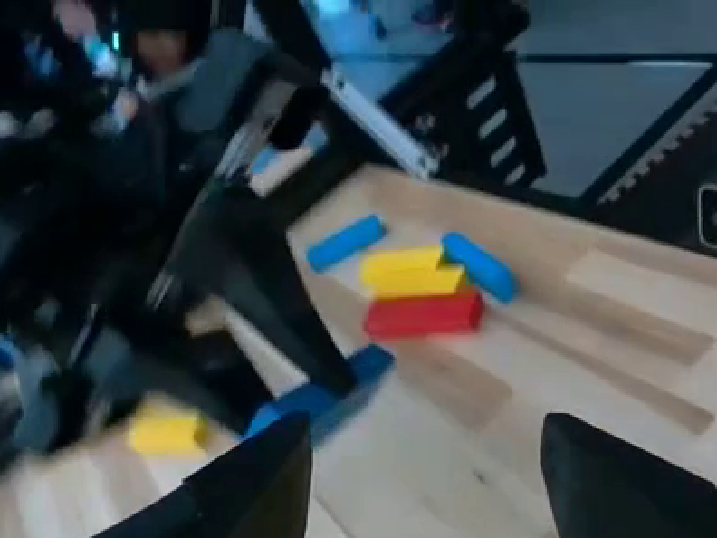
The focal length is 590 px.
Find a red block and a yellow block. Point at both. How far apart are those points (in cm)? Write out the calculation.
Red block: pixel (417, 316), depth ≈ 42.6 cm
Yellow block: pixel (442, 281), depth ≈ 43.6 cm
Gap across the image ≈ 3.2 cm
Depth gap = 43.6 − 42.6 = 1.0 cm
Total distance = √(gap across the image² + depth gap²) = √(3.2² + 1.0²) = 3.4 cm
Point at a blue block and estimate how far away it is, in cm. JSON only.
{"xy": [489, 274], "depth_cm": 40.6}
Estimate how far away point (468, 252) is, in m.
0.431
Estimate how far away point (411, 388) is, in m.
0.401
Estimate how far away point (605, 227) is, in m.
0.420
